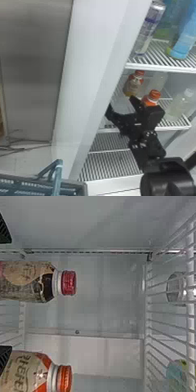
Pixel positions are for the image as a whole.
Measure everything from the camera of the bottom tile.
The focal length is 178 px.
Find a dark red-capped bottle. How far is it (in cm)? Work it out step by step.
Location: (21, 281)
Edge pixels: (31, 301), (32, 261)
Apparent size = sqrt((32 - 31)^2 + (301 - 261)^2) = 40 px
True size: about 5.9 cm
Depth = focal length * true size / apparent size = 178 * 5.9 / 40 = 26.3 cm
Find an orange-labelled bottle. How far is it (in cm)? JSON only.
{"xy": [25, 372], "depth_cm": 24.1}
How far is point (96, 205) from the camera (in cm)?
21.5
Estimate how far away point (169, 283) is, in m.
0.276
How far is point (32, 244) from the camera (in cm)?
36.3
